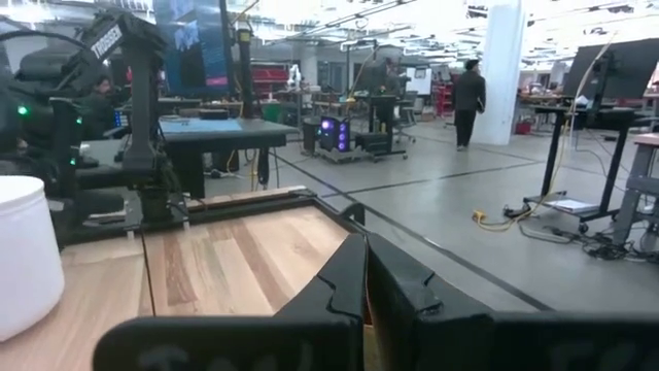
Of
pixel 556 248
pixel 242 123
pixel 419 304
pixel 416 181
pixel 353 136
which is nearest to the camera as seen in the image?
pixel 419 304

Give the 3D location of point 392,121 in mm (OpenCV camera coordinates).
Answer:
(1052, -1129, 5633)

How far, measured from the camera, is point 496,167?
5.079 metres

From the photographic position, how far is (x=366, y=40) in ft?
19.319

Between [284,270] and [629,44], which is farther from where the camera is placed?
[629,44]

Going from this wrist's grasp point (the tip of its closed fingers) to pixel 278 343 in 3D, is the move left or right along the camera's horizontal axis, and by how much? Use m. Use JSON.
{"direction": "left", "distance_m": 0.016}

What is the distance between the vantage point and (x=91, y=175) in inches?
36.54

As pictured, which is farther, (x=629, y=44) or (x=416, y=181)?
(x=416, y=181)

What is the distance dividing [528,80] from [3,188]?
7.298 meters

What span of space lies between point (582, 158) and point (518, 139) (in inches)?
61.98

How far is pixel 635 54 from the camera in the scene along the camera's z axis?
2.461 metres

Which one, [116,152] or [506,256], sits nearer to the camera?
[116,152]

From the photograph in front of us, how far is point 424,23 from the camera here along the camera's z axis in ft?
20.164

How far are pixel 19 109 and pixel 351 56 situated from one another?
19.981 feet

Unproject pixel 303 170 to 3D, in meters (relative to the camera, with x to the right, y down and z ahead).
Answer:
(-0.394, -0.255, 4.868)

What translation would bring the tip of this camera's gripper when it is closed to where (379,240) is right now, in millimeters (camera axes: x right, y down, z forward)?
(4, -3, -12)

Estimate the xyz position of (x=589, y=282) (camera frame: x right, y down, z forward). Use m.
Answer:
(1.700, 0.621, 2.167)

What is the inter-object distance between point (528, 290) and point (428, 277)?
2444mm

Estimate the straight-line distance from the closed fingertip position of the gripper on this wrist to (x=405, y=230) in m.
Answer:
2.953

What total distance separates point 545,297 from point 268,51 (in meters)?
5.583

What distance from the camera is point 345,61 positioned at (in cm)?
596.8

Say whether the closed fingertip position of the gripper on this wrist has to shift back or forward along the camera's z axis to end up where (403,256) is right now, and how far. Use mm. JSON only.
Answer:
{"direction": "back", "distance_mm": 24}

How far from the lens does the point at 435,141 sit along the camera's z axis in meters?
6.544

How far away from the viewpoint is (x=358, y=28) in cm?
609.9

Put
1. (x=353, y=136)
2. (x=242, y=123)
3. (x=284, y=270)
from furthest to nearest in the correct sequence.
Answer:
1. (x=353, y=136)
2. (x=242, y=123)
3. (x=284, y=270)

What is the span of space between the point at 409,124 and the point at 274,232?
5906 millimetres

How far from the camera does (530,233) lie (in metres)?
2.892
